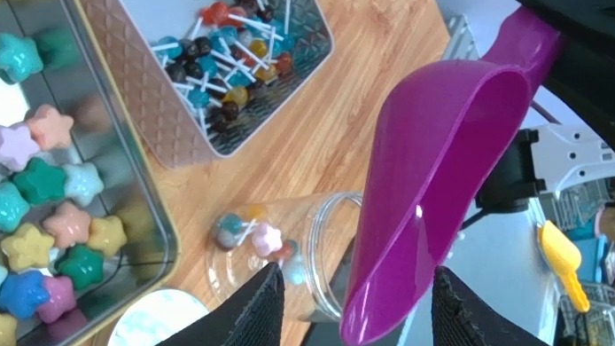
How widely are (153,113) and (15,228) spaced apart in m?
0.101

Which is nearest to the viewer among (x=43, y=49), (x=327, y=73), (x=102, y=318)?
(x=102, y=318)

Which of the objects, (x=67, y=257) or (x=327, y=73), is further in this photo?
(x=327, y=73)

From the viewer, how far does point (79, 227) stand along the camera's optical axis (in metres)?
0.310

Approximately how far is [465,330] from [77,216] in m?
0.259

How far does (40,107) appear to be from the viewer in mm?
305

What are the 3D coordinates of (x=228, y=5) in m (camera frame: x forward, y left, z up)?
(0.444, 0.058, 0.124)

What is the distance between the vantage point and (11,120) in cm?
30.0

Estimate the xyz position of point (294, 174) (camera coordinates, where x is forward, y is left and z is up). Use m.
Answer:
(0.488, 0.010, -0.002)

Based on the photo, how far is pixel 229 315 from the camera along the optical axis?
0.106 meters

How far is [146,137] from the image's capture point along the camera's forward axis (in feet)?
1.209

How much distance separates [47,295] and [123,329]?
5.9 centimetres

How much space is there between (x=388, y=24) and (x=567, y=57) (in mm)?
431

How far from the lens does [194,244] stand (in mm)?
392

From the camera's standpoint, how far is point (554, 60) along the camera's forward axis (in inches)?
9.17

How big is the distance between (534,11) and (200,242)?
0.855 ft

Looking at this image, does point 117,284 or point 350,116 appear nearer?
point 117,284

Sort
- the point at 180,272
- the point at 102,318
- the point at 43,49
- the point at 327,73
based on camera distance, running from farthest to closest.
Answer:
the point at 327,73
the point at 180,272
the point at 43,49
the point at 102,318

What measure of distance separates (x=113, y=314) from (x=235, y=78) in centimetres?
19.9

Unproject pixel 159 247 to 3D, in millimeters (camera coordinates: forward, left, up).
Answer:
(318, 80, -41)

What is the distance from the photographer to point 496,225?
0.841 m

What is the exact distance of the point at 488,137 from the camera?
0.225 meters
